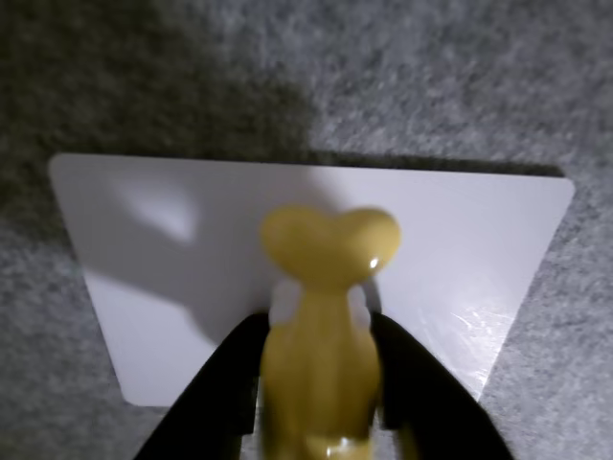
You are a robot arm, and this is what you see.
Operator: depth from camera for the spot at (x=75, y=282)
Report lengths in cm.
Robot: Depth: 12 centimeters.
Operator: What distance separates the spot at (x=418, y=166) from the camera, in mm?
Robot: It's about 99 millimeters away.
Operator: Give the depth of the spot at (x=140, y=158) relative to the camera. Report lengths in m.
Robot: Roughly 0.10 meters.
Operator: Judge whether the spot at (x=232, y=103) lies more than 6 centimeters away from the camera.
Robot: Yes.
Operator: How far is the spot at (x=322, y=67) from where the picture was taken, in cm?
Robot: Estimated at 9 centimeters.
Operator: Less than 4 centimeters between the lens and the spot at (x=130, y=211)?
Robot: No.
